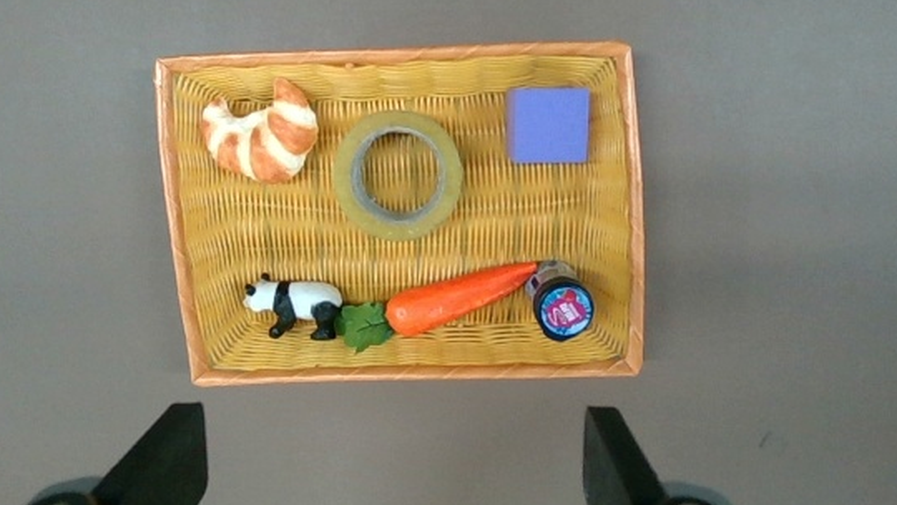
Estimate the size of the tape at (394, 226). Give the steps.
Actual span ≈ 11.0 cm
Opposite edges: (333, 176), (462, 176)
Span in the image = 462 - 333 = 129 px
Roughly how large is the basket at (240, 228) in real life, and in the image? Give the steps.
Actual span ≈ 39.6 cm
Opposite edges: (169, 223), (641, 207)
Span in the image = √((641 - 169)² + (223 - 207)²) = 472 px
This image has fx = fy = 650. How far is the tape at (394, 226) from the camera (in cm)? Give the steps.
Distance = focal length · actual span / span in the image = 650 · 11.0 / 129 = 55.4 cm
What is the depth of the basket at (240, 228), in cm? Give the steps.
Distance = focal length · actual span / span in the image = 650 · 39.6 / 472 = 54.5 cm
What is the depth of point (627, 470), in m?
0.119
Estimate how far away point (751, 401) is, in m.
0.620
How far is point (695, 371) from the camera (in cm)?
61.8
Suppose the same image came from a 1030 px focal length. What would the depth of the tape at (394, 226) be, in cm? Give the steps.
Distance = focal length · actual span / span in the image = 1030 · 11.0 / 129 = 87.8 cm
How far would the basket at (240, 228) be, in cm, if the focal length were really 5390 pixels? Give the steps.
Distance = focal length · actual span / span in the image = 5390 · 39.6 / 472 = 452.2 cm
